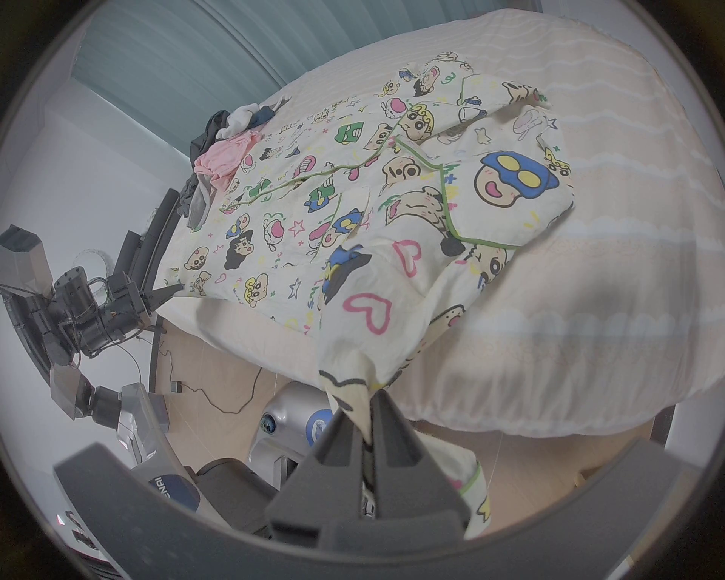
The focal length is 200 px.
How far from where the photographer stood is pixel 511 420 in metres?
0.099

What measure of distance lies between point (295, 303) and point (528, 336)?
0.195 m

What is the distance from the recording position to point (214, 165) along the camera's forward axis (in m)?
0.449

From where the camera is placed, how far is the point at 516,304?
0.110 metres

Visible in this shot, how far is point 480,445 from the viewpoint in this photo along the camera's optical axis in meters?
0.403

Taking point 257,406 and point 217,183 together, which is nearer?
point 217,183

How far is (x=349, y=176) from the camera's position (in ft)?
0.668

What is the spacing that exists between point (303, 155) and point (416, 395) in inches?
14.28

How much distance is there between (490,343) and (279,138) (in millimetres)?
554

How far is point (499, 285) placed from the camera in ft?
0.380

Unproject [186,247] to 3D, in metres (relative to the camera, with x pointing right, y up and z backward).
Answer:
(-0.569, 0.138, -0.490)

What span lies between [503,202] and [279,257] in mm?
228

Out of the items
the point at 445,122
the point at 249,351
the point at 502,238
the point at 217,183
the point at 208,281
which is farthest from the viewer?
the point at 217,183

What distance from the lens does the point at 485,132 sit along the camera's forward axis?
13.5 cm

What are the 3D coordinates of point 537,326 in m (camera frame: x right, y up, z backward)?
(0.116, -0.024, -0.101)

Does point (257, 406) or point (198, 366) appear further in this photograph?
point (198, 366)

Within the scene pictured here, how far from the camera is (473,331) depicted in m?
0.119

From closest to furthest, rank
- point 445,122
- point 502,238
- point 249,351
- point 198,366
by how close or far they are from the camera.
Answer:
point 502,238, point 445,122, point 249,351, point 198,366

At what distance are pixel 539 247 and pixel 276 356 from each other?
26.2 centimetres

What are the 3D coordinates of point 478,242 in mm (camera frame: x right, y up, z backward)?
(70, 28, -105)

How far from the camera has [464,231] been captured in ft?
0.352

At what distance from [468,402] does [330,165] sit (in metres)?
0.303

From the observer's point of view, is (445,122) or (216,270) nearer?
(445,122)
